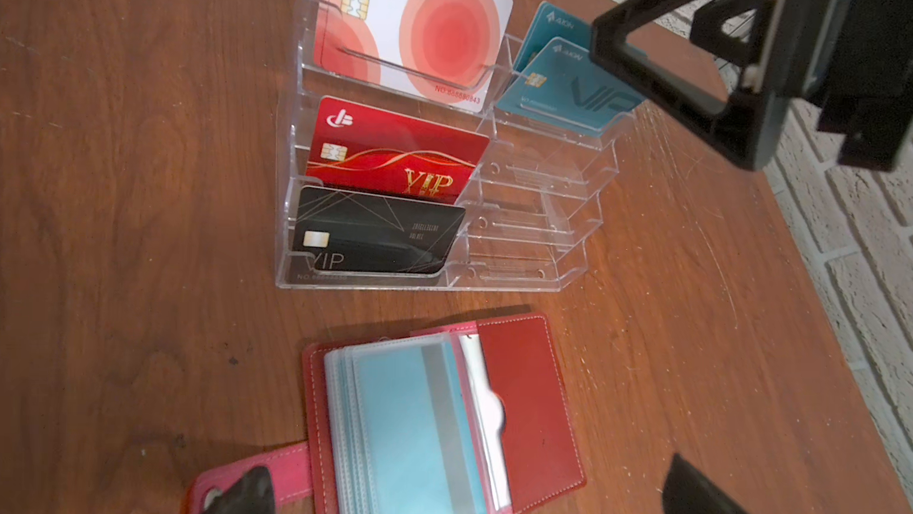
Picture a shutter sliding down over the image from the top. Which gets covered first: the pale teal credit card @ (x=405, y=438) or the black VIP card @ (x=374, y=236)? the black VIP card
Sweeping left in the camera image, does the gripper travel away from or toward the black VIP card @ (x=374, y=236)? toward
